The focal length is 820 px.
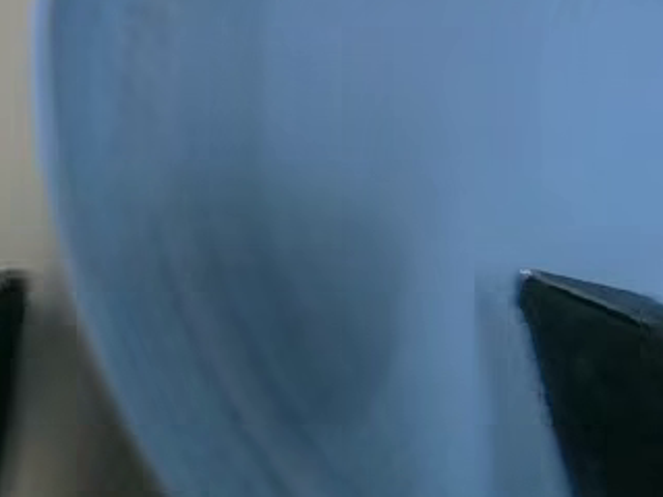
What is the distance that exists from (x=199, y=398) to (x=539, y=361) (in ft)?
0.139

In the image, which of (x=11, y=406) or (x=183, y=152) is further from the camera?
(x=183, y=152)

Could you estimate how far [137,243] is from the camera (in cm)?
10.7

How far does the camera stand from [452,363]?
120mm

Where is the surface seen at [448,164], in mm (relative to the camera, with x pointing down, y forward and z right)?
(-13, 132, 18)

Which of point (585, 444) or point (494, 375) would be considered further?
point (494, 375)

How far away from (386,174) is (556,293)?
1.34 inches

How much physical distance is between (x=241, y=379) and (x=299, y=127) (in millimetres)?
40

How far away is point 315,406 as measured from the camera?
0.109 metres

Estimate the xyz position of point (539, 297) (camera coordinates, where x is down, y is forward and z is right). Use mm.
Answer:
(6, 105, 25)

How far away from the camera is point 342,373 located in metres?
0.113

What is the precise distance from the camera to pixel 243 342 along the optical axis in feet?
0.354

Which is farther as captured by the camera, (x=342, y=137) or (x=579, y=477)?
(x=342, y=137)

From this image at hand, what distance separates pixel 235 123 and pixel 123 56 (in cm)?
1.9

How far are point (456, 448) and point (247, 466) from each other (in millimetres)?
31

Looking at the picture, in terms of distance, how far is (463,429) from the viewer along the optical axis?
117mm

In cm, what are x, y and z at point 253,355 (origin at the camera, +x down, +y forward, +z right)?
(1.4, 10.8, -1.0)

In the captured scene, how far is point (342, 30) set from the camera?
0.436 ft

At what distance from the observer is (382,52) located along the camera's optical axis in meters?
0.135

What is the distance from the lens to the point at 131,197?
0.109 m

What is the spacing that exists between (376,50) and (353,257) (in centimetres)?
3.7
